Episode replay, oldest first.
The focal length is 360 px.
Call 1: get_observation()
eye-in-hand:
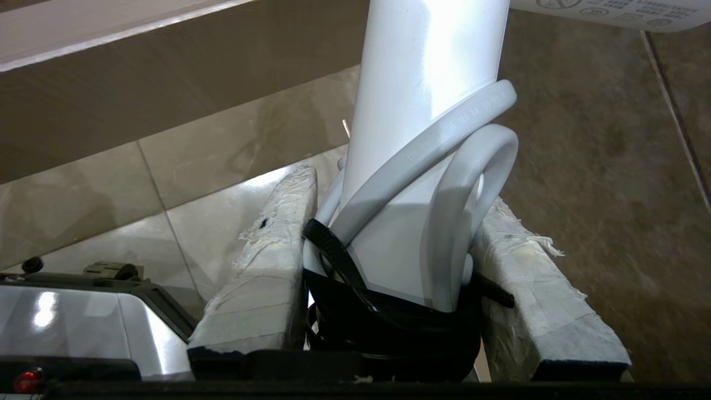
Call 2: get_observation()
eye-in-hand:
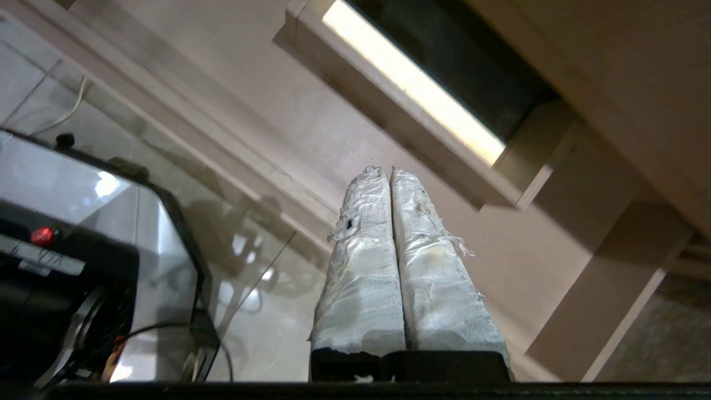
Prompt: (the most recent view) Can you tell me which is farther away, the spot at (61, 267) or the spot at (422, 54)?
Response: spot at (422, 54)

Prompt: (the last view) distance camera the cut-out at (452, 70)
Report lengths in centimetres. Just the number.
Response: 62.3

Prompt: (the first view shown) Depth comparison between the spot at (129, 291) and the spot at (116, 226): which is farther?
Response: spot at (116, 226)

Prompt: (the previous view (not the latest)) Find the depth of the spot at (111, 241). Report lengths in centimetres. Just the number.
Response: 65.1

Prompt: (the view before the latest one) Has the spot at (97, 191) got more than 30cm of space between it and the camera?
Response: yes

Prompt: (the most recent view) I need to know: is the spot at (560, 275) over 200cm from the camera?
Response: no

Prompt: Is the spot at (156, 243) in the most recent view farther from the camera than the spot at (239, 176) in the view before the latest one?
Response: no

